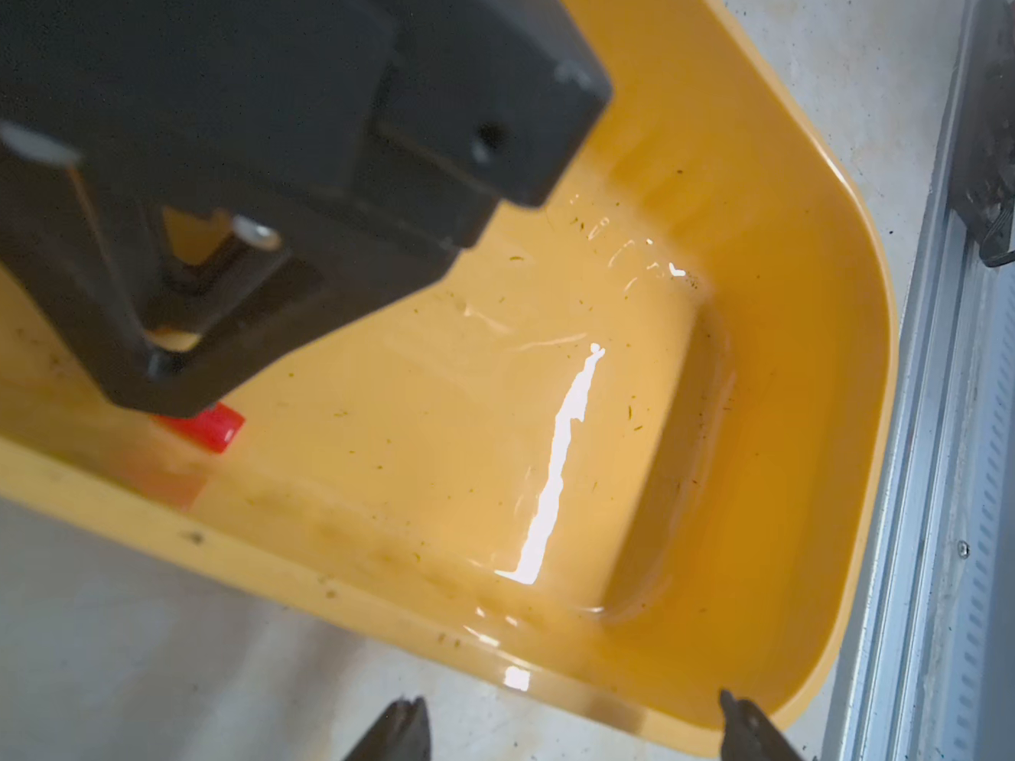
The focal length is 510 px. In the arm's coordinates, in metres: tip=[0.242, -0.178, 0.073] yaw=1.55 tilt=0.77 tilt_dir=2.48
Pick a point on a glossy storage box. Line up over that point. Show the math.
Glossy storage box: pixel (551, 477)
Where the gripper would land: (551, 706)
Gap right in the picture ≈ 0.033 m
Gap up in the picture ≈ 0.041 m
Picture right, in the arm's axes = (cos(yaw), sin(yaw)) = (cos(1.55), sin(1.55)) = (0.021, 1.000)
Picture up, in the arm's axes = (-sin(yaw), cos(yaw)) = (-1.000, 0.021)
Move = gap right × picture right + gap up × picture up = 0.033 × (0.021, 1.000) + 0.041 × (-1.000, 0.021) = (-0.040, 0.034) m
Goal = tip + move = (0.242, -0.178) + (-0.040, 0.034) = (0.202, -0.144) m
Distance to move = √((-0.040)² + 0.034²) = 0.052 m
Lined up before the move (within 0.02 m)? 0.052 ≥ 0.02, so no
